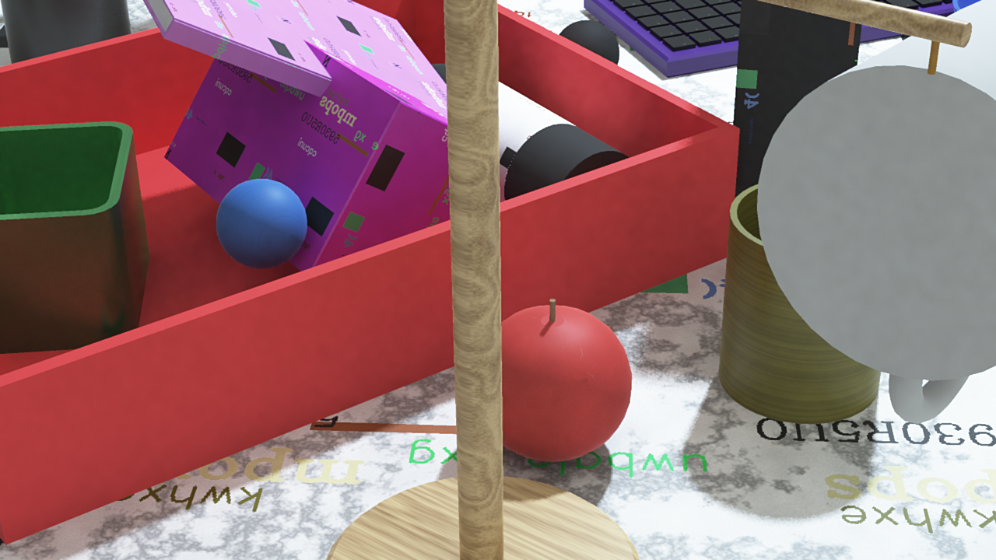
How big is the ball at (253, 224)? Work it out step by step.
Actual span ≈ 4.2 cm
Edge pixels: (216, 224), (306, 224)
Span in the image = 306 - 216 = 90 px
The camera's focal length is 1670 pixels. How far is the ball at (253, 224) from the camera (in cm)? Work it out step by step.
Depth = focal length * actual span / span in the image = 1670 * 4.2 / 90 = 77.9 cm
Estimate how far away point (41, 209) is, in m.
0.87
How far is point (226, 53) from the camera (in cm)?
78.5
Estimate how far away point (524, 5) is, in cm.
119.1
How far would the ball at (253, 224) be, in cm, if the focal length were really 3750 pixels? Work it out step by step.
Depth = focal length * actual span / span in the image = 3750 * 4.2 / 90 = 175.0 cm
